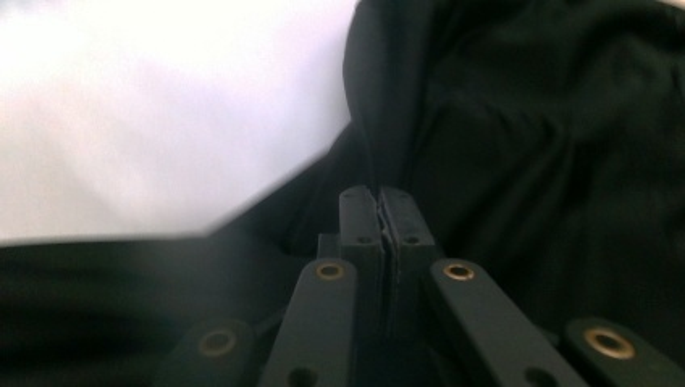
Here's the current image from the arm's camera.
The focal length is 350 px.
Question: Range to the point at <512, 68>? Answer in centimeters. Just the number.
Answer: 17.5

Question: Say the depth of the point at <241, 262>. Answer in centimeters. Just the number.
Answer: 11.8

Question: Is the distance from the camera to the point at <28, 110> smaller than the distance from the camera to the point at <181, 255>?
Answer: no

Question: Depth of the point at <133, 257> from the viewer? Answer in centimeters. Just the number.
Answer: 12.1

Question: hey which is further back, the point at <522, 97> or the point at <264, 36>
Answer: point at <264, 36>

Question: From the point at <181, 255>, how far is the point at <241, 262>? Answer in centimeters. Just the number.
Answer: 2.2

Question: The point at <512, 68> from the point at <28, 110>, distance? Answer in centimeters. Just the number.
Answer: 24.5

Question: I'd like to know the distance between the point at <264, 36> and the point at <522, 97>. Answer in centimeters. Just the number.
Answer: 14.8

